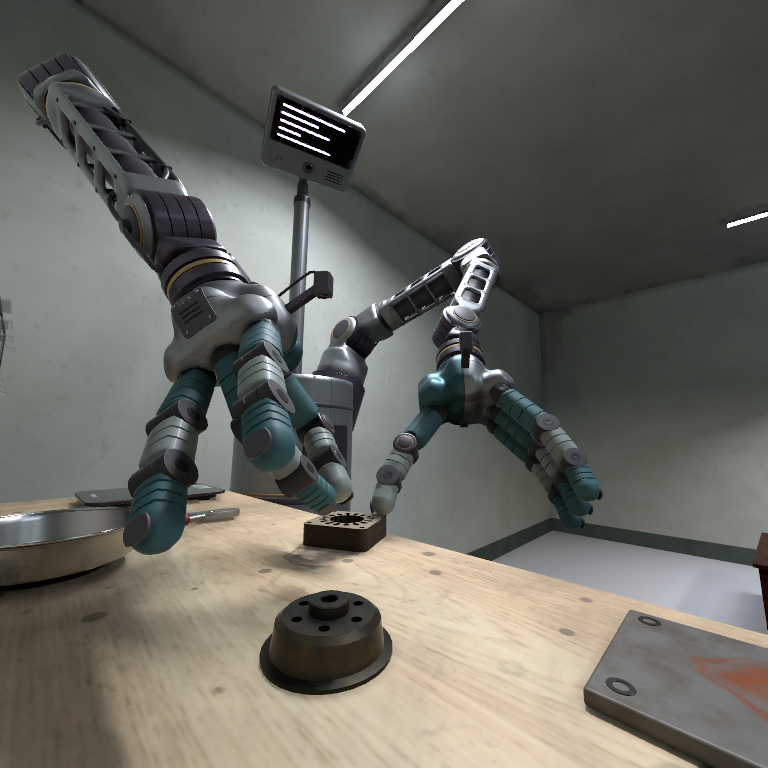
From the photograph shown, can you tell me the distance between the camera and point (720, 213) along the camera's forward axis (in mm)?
2439

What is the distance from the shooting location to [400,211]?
245.1 centimetres

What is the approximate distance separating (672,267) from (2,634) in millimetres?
4327

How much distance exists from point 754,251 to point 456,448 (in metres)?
3.00

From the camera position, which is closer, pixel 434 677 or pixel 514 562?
pixel 434 677

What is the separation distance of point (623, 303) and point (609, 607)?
4.41 m

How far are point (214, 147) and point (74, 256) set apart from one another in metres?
0.81

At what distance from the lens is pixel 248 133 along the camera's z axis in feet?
5.70

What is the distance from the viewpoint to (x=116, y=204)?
41.3 centimetres

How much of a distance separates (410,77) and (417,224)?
3.533 feet

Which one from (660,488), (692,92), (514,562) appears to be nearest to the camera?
(692,92)

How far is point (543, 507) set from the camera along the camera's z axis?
3915 mm

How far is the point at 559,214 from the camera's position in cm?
246.7

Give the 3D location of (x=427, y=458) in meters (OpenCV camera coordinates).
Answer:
(0.312, 0.534, 2.503)

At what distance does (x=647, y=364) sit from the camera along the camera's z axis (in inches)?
140.90

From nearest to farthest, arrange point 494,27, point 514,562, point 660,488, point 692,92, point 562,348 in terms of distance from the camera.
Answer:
point 494,27
point 692,92
point 514,562
point 660,488
point 562,348

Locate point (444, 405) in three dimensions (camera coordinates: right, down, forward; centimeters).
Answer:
(9.3, 3.3, 53.4)

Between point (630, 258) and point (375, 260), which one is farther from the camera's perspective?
point (630, 258)

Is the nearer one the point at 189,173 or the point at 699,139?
the point at 189,173

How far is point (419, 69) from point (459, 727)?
2033mm

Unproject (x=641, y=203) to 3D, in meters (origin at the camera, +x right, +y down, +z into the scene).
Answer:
(1.730, -1.213, 2.345)

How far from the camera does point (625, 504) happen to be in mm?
3569

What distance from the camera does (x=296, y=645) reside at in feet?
0.59
